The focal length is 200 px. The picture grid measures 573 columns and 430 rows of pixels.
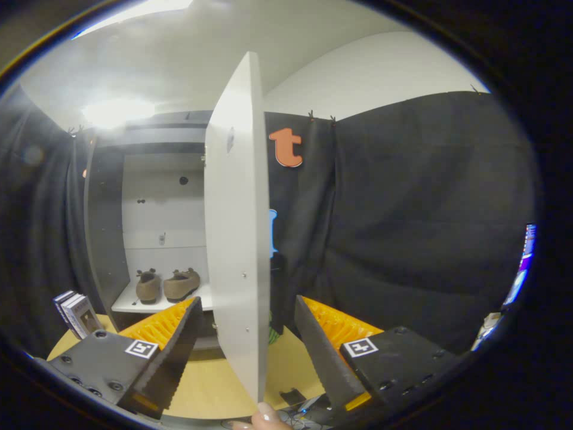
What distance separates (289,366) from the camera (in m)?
0.534

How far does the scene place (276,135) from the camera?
111.0cm

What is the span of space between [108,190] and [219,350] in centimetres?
85.0

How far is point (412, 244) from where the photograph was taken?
29.03 inches

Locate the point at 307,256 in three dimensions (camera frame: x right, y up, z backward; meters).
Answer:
(0.136, -0.291, -1.182)

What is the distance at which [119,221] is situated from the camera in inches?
22.64

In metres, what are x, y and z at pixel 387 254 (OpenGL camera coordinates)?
(0.495, -0.208, -0.837)

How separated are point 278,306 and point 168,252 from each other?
0.793 metres

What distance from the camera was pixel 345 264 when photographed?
104.7 centimetres

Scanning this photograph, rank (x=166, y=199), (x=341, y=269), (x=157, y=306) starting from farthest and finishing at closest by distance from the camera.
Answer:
(x=341, y=269)
(x=166, y=199)
(x=157, y=306)

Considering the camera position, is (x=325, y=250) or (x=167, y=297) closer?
(x=167, y=297)

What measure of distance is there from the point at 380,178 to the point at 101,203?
1.168 metres

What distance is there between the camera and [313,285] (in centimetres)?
119.6

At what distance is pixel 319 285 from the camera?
118.8 centimetres

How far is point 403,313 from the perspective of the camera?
0.711 metres

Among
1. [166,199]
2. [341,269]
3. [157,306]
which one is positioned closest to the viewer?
[157,306]

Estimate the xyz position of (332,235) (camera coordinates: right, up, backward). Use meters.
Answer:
(0.280, -0.138, -1.147)

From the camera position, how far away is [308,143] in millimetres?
1139

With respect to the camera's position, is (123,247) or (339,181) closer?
(123,247)

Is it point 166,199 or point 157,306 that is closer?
point 157,306

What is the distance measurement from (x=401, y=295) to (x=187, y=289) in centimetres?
92.6

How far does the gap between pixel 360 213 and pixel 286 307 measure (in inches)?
31.87

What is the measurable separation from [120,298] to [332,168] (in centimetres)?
128.5
